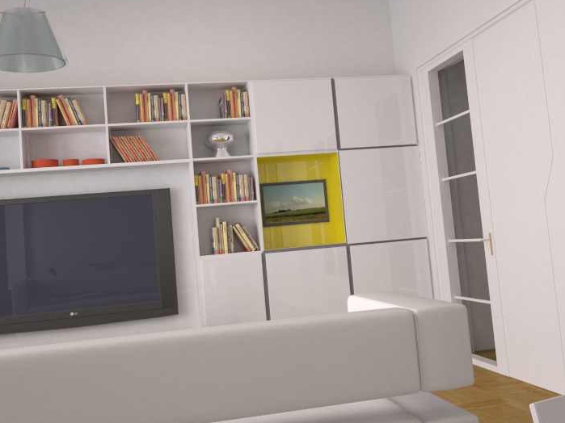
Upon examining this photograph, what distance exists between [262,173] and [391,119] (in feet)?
4.11

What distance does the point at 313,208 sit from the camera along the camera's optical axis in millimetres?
6455

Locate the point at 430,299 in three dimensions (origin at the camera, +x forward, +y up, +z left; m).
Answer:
(2.53, -0.31, -0.52)

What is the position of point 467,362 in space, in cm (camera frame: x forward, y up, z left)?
(231, -48, -59)

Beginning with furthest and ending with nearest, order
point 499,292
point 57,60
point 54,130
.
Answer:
point 54,130 > point 499,292 > point 57,60

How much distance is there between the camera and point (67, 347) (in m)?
2.10

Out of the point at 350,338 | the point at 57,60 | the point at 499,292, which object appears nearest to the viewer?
the point at 350,338

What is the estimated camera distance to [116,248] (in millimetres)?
6048

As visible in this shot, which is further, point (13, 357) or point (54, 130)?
point (54, 130)

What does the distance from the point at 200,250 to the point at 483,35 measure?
2946 mm

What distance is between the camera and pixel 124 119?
244 inches

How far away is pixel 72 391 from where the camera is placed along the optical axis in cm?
208

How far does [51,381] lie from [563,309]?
10.8 feet

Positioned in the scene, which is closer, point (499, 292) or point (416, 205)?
point (499, 292)

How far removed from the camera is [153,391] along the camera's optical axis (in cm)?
212

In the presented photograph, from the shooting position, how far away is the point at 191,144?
19.7 feet

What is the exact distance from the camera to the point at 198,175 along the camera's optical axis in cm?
629

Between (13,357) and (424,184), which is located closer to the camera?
(13,357)

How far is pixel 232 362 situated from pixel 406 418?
595 millimetres

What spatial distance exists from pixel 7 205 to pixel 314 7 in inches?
128

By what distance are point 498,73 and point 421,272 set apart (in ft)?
6.86

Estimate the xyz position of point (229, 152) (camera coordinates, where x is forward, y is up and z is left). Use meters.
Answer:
(6.35, 0.53, 0.47)

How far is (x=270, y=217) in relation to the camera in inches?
251
